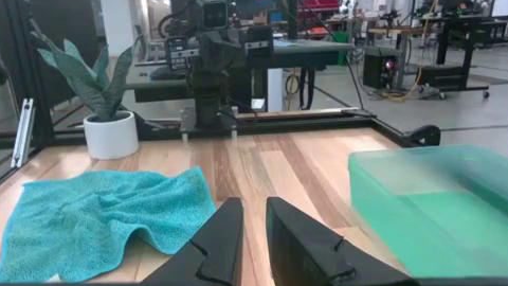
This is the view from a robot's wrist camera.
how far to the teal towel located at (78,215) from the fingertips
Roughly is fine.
Approx. 353 mm
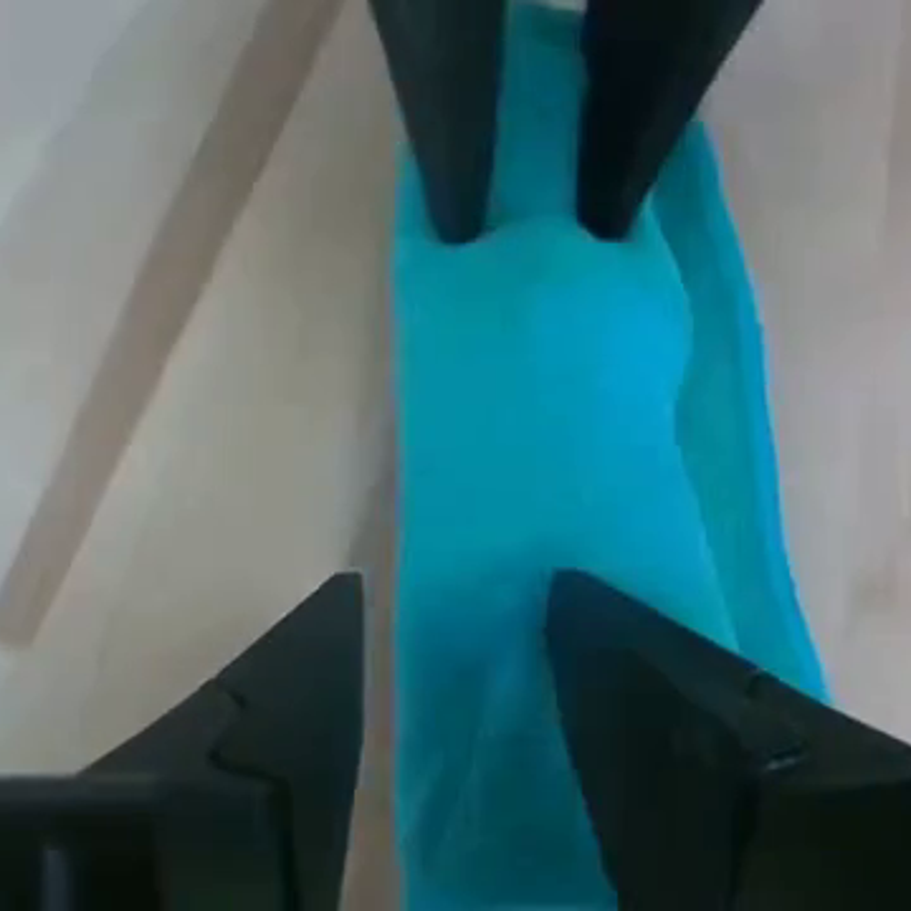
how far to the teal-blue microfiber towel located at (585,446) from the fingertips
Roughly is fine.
Approx. 39 mm
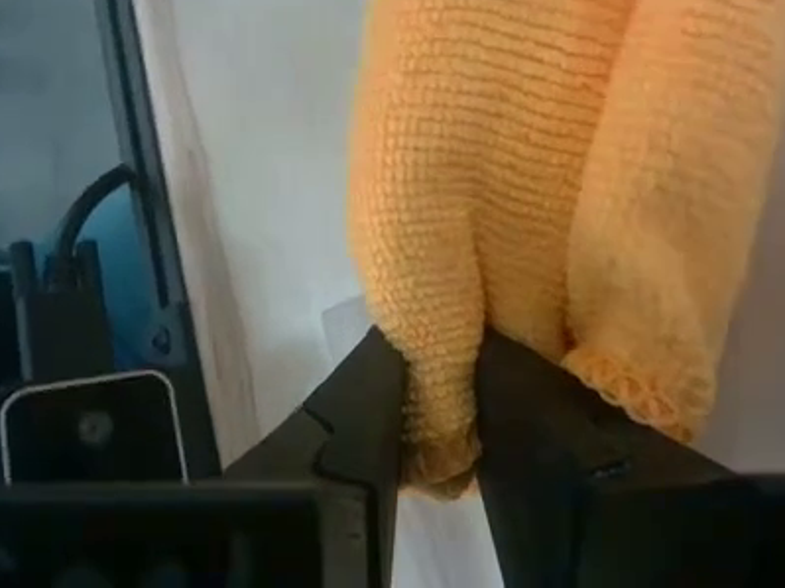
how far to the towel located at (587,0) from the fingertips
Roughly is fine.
Approx. 59 mm
